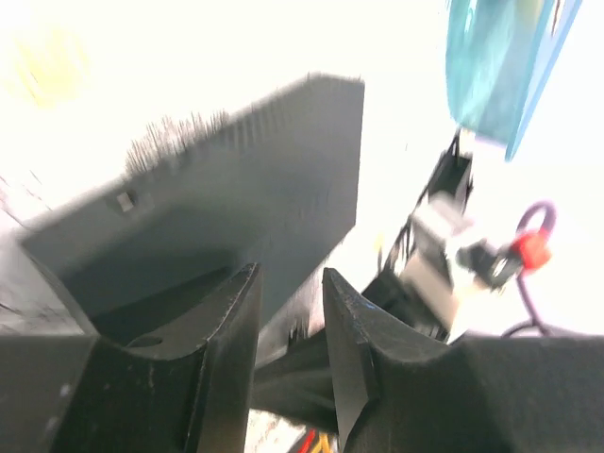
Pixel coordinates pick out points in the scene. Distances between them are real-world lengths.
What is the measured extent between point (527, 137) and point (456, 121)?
0.315 m

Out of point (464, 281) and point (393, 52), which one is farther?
point (393, 52)

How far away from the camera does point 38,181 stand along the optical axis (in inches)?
3.99

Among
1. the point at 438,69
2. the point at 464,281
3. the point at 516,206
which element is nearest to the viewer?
the point at 464,281

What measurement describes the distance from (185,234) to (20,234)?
5.0cm

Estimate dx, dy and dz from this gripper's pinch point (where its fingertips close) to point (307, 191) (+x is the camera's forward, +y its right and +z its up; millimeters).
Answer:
(39, 8, 38)

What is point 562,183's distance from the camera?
617 mm

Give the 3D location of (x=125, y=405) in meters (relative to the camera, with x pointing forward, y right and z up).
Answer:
(0.037, -0.017, -0.018)

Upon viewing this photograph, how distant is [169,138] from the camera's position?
13.2 cm

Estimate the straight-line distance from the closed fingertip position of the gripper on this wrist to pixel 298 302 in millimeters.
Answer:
129

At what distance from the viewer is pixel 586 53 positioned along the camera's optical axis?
0.571 meters

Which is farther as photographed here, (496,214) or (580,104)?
(496,214)

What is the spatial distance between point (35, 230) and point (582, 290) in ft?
2.560

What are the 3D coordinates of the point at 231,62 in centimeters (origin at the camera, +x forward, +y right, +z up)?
(14.3, -2.4, 6.5)

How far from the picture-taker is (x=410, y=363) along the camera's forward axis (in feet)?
0.135

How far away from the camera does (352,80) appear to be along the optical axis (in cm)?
22.0

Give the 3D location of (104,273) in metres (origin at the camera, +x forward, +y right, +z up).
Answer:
(0.121, -0.063, -0.014)

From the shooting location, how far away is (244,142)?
0.508 ft

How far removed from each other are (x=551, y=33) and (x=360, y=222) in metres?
0.333

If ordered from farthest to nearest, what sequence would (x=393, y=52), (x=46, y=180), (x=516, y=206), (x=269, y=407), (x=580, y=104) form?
(x=516, y=206) > (x=580, y=104) > (x=393, y=52) > (x=269, y=407) > (x=46, y=180)

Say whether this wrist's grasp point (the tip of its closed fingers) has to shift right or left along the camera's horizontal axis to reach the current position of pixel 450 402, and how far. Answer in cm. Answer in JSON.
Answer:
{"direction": "right", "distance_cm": 1.6}

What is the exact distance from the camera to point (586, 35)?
56.9 cm

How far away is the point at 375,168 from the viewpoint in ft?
1.009

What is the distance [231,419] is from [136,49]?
0.106 meters

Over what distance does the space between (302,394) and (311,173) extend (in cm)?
13.4

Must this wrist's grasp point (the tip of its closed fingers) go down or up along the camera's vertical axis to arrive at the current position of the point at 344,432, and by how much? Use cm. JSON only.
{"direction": "down", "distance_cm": 2.6}

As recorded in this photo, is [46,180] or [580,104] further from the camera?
[580,104]
